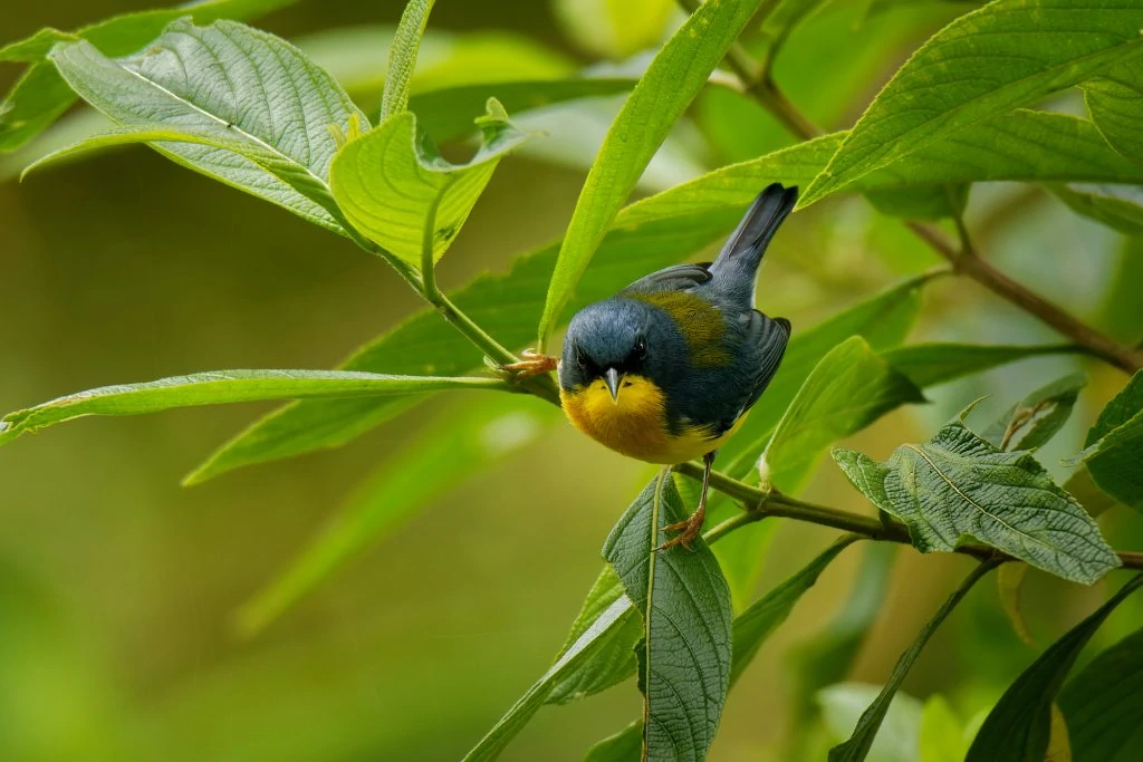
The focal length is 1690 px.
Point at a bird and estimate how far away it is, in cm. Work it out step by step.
Position in the image: (675, 354)
Opposite edges: (607, 443), (796, 190)
Size in the image = sqrt((796 - 607)^2 + (443 - 190)^2) = 316 px
Physical size: about 7.6 cm
Depth = focal length * physical size / size in the image = 1690 * 7.6 / 316 = 40.6 cm
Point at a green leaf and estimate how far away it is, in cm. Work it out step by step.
Position in the image: (509, 324)
Opposite edges: (189, 478), (789, 170)
Size in the image = sqrt((789 - 189)^2 + (478 - 170)^2) = 674 px
Physical size: about 15.5 cm
Depth = focal length * physical size / size in the image = 1690 * 15.5 / 674 = 38.9 cm
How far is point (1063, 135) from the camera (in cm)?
34.9
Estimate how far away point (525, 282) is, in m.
0.40
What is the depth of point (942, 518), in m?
0.29
